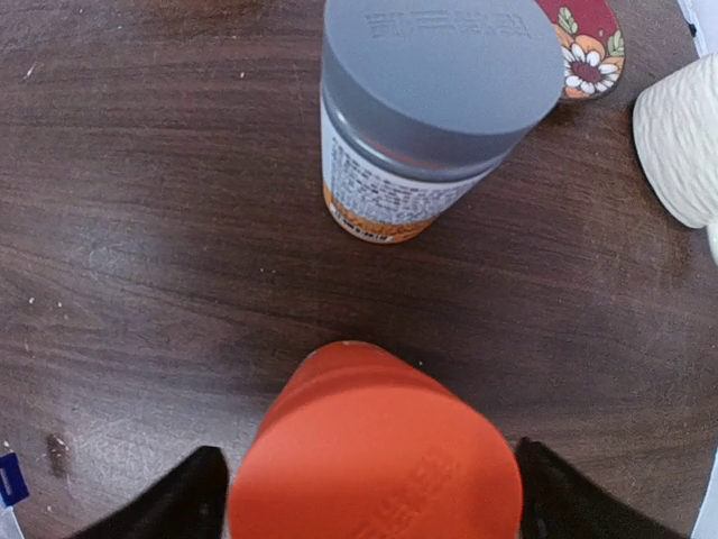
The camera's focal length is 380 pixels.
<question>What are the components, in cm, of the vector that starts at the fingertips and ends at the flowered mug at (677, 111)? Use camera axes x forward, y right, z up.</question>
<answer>(5.7, 17.1, 14.0)</answer>
